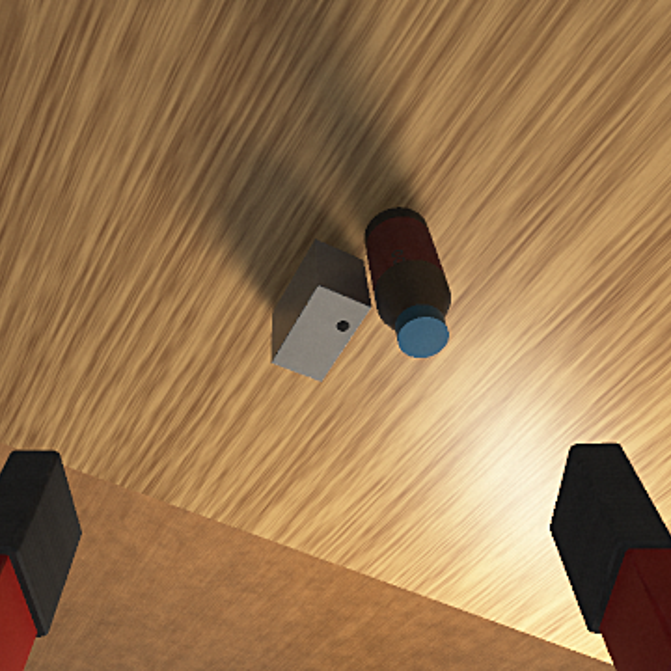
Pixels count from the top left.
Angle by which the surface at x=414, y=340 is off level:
0 degrees
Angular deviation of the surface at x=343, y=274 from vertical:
0 degrees
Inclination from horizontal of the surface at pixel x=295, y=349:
1 degree
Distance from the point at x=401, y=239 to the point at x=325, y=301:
64 millimetres
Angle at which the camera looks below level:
54 degrees
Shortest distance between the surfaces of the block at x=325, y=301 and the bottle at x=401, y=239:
6 millimetres
